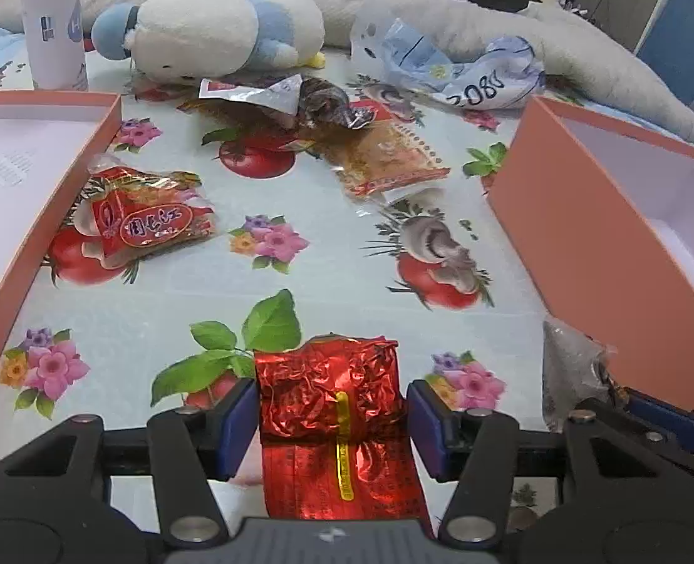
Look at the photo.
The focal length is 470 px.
The camera sees the spot at (226, 159) at a depth of 39.3 cm.
The spot at (404, 456) sits 14.6 cm from the camera.
Looking through the camera, the spot at (376, 82) is about 56.4 cm away.
The estimated depth of the spot at (188, 187) from the camera is 34.3 cm.
In this image, the depth of the spot at (182, 258) is roughly 31.2 cm.
